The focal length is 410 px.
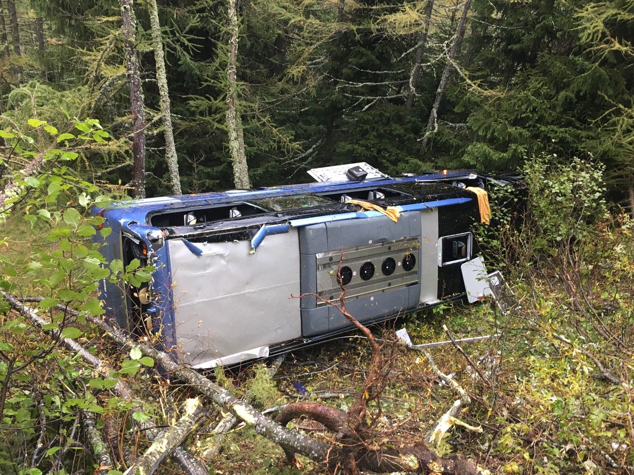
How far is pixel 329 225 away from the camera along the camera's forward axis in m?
5.50

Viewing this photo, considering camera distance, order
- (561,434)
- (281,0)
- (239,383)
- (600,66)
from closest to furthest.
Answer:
1. (561,434)
2. (239,383)
3. (600,66)
4. (281,0)

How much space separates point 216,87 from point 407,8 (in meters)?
5.97

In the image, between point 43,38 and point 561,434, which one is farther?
point 43,38

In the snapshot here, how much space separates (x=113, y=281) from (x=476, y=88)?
10.9 metres

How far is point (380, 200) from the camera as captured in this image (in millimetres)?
6566

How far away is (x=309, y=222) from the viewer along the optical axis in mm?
5391

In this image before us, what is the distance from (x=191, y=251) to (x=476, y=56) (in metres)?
11.6

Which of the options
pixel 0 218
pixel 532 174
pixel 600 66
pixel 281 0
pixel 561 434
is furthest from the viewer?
pixel 281 0

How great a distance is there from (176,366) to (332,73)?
1449cm

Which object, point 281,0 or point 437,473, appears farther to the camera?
point 281,0

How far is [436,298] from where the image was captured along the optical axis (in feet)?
23.1

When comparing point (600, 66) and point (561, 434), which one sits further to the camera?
point (600, 66)

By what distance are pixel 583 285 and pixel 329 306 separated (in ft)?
11.1

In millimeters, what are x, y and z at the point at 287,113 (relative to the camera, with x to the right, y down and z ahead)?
(-1161, -4836, 16016)

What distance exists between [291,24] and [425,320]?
1124 centimetres

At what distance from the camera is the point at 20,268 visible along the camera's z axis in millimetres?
2141

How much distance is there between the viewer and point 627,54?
28.5ft

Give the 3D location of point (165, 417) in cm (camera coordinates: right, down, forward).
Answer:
(-109, 129, 295)

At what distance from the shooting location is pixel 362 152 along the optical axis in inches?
569

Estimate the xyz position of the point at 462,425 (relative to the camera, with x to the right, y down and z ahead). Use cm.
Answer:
(119, 154, 338)

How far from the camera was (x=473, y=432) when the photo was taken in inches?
140

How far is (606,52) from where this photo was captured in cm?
792
